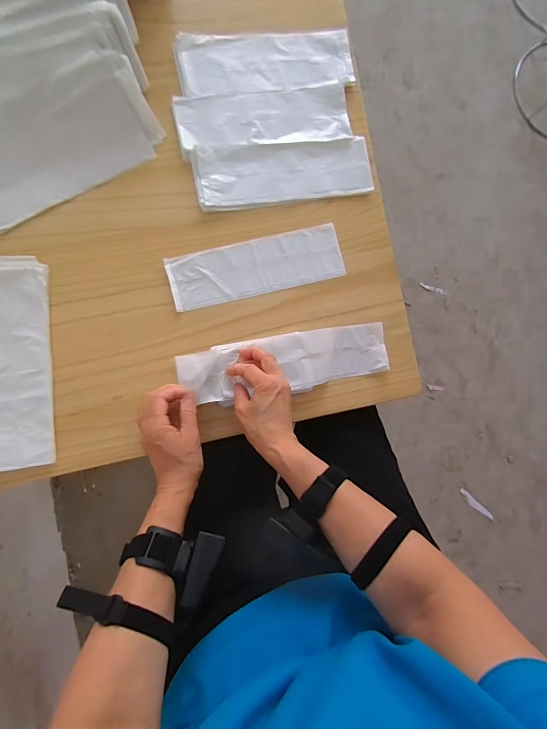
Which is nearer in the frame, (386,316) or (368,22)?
(386,316)

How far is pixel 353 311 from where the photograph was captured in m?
0.513

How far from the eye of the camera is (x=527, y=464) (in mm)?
1021

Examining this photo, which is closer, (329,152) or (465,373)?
(329,152)

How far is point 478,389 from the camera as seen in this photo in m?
1.027

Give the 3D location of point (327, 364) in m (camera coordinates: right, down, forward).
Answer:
(0.075, 0.000, 0.492)

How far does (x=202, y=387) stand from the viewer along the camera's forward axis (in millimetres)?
469

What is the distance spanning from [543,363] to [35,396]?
1.255 m

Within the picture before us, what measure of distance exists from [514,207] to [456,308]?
1.272ft

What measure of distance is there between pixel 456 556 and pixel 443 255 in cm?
86.1

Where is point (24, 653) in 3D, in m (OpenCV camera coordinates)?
(-0.487, 0.564, 0.687)

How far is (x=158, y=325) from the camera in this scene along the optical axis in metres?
0.468

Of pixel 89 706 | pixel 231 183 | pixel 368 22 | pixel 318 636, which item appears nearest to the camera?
pixel 89 706

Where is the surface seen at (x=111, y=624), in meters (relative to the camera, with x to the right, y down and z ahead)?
(-0.137, 0.220, 0.298)

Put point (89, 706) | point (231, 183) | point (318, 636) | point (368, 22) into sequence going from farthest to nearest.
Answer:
point (368, 22) → point (231, 183) → point (318, 636) → point (89, 706)

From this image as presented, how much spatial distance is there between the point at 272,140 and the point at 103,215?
25.8cm

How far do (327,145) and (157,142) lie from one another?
0.784ft

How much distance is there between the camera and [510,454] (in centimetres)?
102.0

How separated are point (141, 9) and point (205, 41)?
0.092 meters

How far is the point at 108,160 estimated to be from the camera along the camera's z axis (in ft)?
1.534

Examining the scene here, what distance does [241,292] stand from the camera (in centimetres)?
49.2

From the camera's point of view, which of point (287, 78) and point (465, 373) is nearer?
point (287, 78)

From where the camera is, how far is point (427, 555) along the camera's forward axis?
310mm
